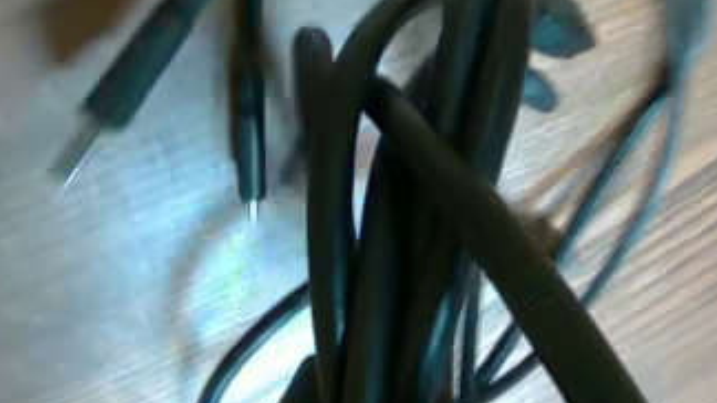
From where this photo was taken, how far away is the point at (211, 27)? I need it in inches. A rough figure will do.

It's 6 in away.

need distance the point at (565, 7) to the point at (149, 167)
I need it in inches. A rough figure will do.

4 in

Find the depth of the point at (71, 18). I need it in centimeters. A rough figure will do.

The depth is 14 cm.

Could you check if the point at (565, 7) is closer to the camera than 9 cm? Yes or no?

No.

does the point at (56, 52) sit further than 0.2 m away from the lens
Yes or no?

No.

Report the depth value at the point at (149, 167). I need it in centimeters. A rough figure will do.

Estimated at 16 cm.

